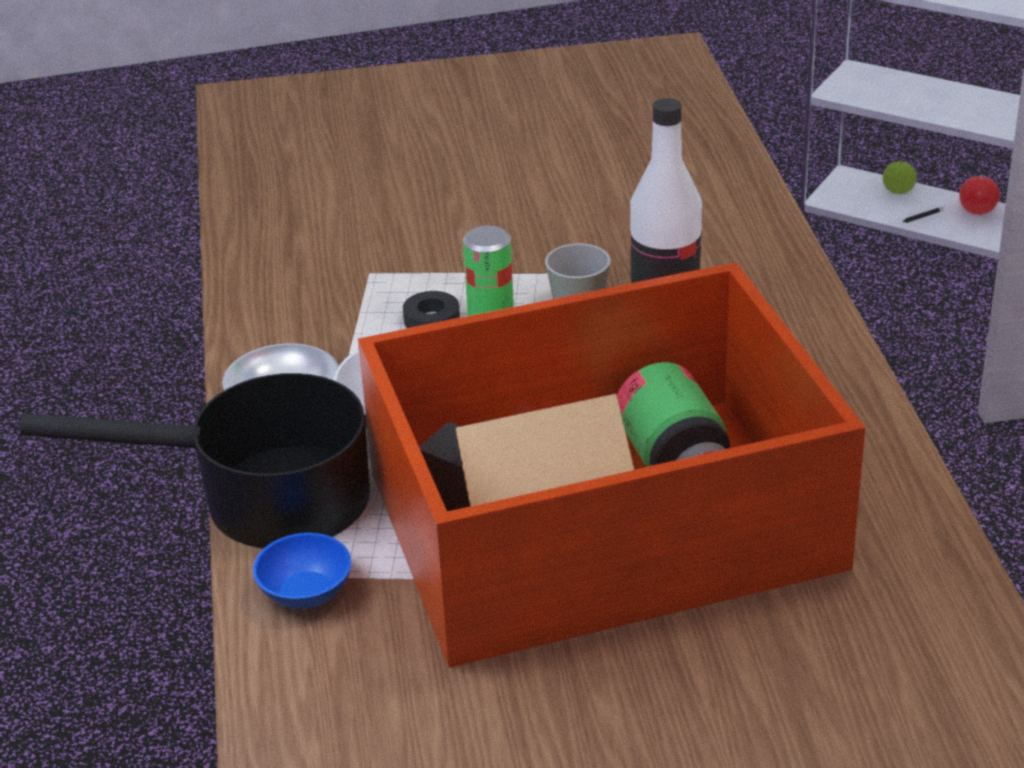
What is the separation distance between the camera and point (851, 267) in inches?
143.36

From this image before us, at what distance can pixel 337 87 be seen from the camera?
262.9 centimetres

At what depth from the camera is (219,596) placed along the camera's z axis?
175.2 cm

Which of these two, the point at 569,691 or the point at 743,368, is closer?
the point at 569,691

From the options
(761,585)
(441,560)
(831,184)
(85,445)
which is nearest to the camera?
(441,560)

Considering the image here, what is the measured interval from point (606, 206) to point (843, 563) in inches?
28.84

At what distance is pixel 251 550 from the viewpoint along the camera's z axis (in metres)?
1.81

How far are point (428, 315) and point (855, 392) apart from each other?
49.0 cm

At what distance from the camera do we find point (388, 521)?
6.013 ft

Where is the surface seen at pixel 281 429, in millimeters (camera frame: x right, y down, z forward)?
(-242, 48, 1920)

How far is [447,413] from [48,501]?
4.845 ft

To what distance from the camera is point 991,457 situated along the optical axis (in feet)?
10.28

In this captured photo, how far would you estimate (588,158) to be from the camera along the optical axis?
2428mm

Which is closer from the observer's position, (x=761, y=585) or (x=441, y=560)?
(x=441, y=560)

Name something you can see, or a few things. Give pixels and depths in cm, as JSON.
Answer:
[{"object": "bowl", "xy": [302, 570], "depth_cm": 177.1}, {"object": "pot", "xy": [260, 443], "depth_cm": 192.1}]

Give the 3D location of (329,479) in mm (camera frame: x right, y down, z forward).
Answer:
(-177, 93, 1775)

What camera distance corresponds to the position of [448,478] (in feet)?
5.77

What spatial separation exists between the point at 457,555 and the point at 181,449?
1740mm
